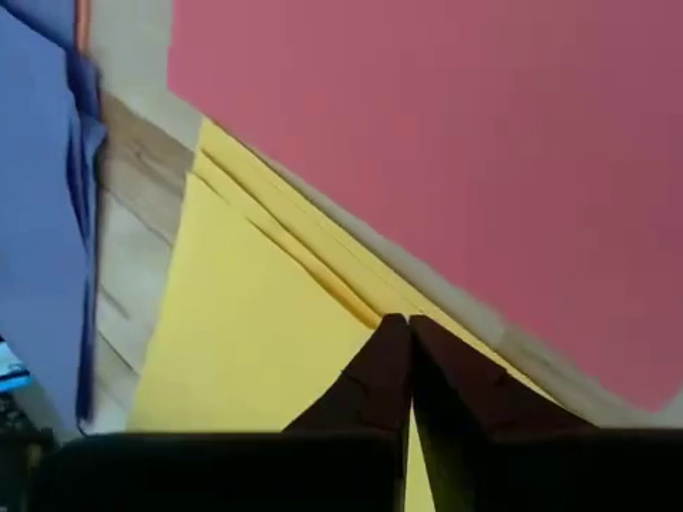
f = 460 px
<question>Please tell me the depth of the spot at 551,140 as seen from the camera. In centimeters, please.</question>
<answer>About 12.2 centimeters from the camera.</answer>
<question>I want to know how far the spot at 504,145 is from the camera. In centimeters, please.</question>
<answer>Roughly 13.1 centimeters.</answer>
<question>I'm trying to tell which is farther from the camera, the spot at 209,61 or the spot at 84,202.</question>
<answer>The more distant is the spot at 84,202.</answer>
<question>What is the depth value of the spot at 549,211, in centimeters?</question>
<answer>The spot at 549,211 sits about 12.7 centimeters away.</answer>
<question>Please compare the spot at 585,215 and the spot at 282,342 and say which is nearer to the camera.</question>
<answer>The spot at 585,215 is the nearer one.</answer>
